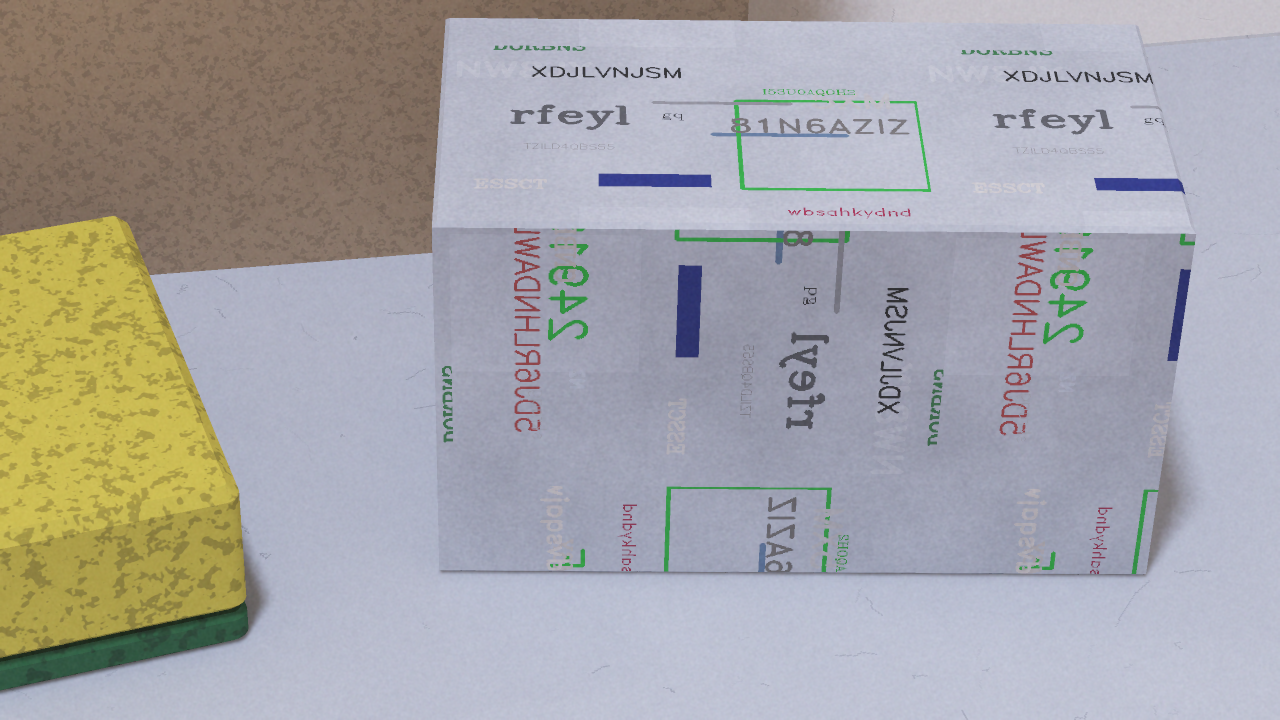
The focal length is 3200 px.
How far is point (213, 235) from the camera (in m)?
0.611
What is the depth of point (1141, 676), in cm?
52.7
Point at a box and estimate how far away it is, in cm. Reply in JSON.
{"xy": [802, 296], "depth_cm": 51.1}
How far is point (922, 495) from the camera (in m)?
0.536
